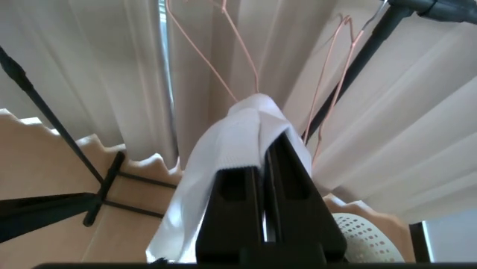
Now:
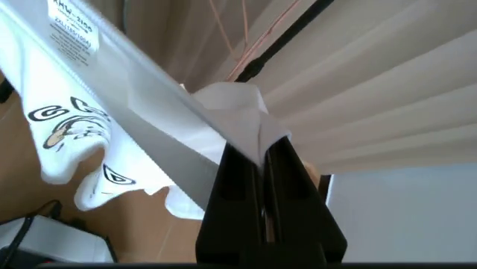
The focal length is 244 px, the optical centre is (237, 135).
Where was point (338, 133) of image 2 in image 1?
[410, 176]
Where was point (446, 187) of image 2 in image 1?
out of view
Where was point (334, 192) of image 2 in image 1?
[433, 242]
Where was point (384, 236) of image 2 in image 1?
out of view
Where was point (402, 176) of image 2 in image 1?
out of view
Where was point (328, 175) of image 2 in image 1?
[418, 224]
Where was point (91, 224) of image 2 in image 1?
out of view
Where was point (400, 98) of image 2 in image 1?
[467, 126]
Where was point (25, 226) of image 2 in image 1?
out of view
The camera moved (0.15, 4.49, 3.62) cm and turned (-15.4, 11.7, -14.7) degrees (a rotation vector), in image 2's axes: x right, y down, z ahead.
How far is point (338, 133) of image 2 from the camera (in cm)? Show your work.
In image 1: (410, 176)
Lens distortion: small
Corrected for the turn = (410, 176) rotated by (15.4, -11.7, 14.7) degrees = (335, 141)
Parallax in y = 141 - 133 = 8 px, too small to triangulate
Depth ≈ 115.3 cm
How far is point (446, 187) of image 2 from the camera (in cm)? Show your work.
In image 1: out of view, so can't triangulate
Depth ≈ 100.4 cm
